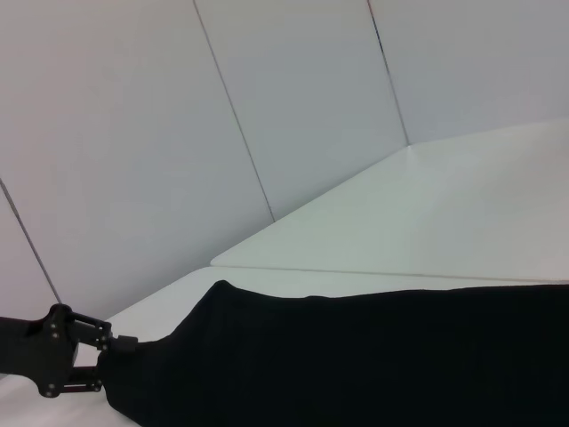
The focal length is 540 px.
In this image, point [84, 383] is behind the shirt near [373, 355] by roughly 4.5 inches.
The camera's distance to point [162, 36] comes out to 34.6 inches.
Point [336, 149] sits 42.8 inches from the camera.
The distance between the lens and point [300, 367] is 16.7 inches.
The z-distance from the camera to point [348, 381] is 15.3 inches.
